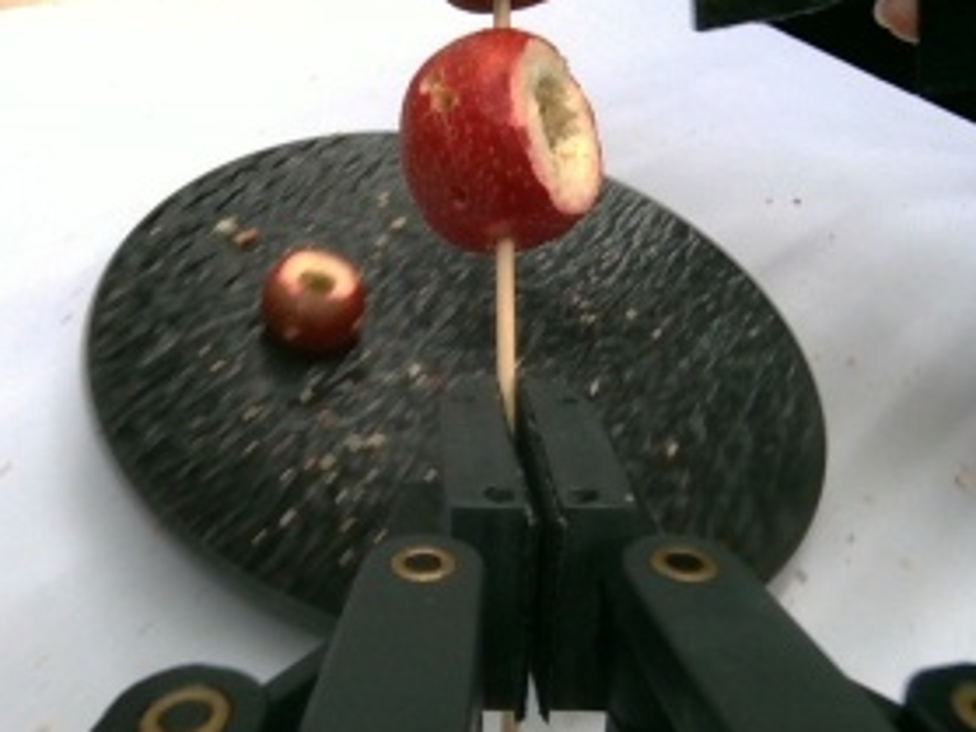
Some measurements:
- In an unaltered print of this photo, which half, left or right, should you tell a friend to check for the part of the dark round plate seen at <267, 443>?
- Left.
- If the camera pans right, does the dark round plate seen at <267, 443> leave the frame earlier or later than whatever is at the centre right now?
- Earlier.
